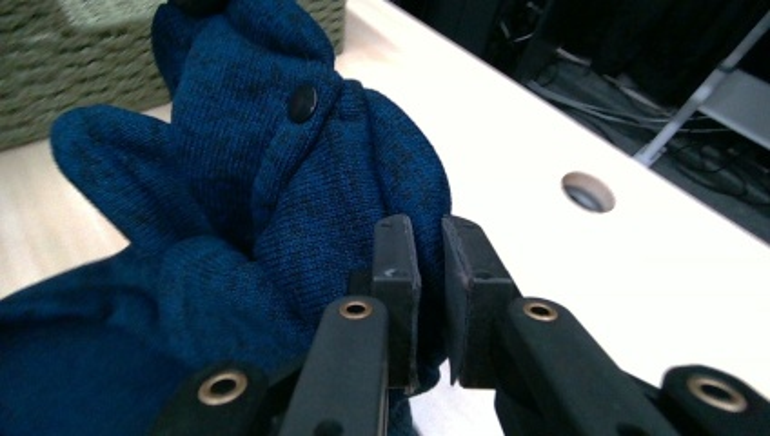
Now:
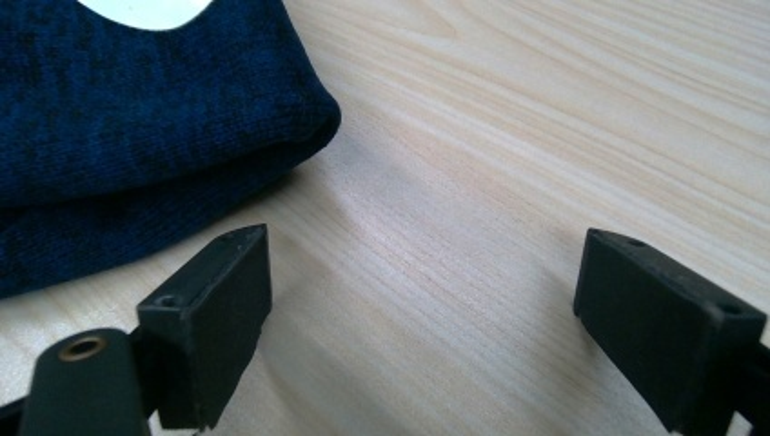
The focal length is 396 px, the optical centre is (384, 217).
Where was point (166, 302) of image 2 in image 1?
on the gripper
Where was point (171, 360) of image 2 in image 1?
on the gripper
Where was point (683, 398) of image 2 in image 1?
on the gripper
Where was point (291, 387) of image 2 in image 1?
out of view
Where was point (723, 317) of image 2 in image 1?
on the gripper
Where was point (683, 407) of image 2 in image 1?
on the gripper
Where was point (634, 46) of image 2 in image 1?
out of view
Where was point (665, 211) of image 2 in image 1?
out of view
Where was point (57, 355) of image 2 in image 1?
on the gripper
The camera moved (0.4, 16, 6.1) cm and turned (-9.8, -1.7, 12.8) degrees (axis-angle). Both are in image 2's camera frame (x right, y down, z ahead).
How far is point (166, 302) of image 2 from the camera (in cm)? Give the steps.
Same point in image 1: it moves with the camera, so can't triangulate
Estimated depth ≈ 6.0 cm
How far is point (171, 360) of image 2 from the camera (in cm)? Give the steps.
Same point in image 1: it moves with the camera, so can't triangulate
Estimated depth ≈ 5.9 cm
